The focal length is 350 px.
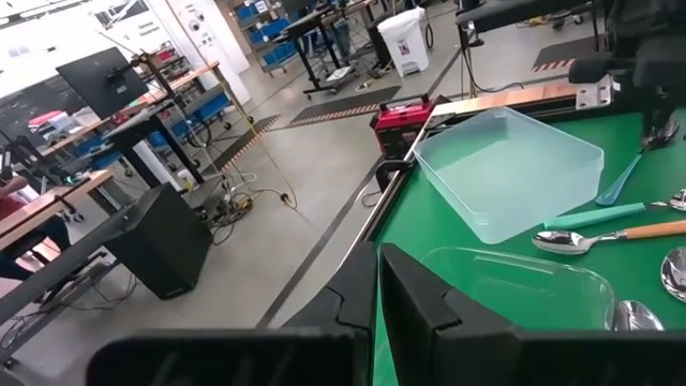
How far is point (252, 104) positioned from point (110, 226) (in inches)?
155.49

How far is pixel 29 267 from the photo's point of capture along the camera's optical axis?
2.753m

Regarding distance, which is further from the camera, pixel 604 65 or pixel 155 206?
pixel 155 206

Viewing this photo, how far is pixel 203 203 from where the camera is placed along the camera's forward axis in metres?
3.287

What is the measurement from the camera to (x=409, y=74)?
13.306 ft

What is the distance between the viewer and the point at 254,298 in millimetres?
2041

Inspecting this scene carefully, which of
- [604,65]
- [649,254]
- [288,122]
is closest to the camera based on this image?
[649,254]

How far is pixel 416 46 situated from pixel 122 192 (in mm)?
3127

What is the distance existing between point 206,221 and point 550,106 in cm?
294.7

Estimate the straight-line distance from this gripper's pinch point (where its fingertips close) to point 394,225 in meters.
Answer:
0.498

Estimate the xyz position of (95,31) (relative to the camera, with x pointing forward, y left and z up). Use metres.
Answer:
(4.623, 3.369, 2.217)

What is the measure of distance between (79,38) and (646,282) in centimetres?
599.1

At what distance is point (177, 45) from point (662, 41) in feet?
19.054

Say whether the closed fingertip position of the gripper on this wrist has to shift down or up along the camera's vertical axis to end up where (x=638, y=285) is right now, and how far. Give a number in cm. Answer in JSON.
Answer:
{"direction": "down", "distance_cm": 7.3}

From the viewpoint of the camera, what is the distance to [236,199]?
3235 mm

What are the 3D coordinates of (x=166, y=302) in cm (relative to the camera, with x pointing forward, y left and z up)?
(239.3, 124.5, -74.0)

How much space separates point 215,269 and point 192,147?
7.333 feet

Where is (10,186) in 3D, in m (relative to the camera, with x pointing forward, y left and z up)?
(2.423, 2.368, 0.072)

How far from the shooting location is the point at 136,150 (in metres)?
3.283

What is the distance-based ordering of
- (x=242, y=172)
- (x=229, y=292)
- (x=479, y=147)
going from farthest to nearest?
(x=242, y=172)
(x=229, y=292)
(x=479, y=147)

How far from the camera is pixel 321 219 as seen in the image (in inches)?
96.00

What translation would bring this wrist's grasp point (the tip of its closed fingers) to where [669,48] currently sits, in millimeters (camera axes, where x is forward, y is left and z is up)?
(237, -315, 167)

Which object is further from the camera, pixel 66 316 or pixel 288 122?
pixel 288 122

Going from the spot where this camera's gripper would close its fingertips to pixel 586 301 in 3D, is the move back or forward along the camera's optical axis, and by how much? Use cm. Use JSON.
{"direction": "forward", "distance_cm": 17.4}

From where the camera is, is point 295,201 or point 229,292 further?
point 295,201

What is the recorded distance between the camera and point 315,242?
7.341 feet

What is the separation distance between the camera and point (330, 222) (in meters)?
2.361
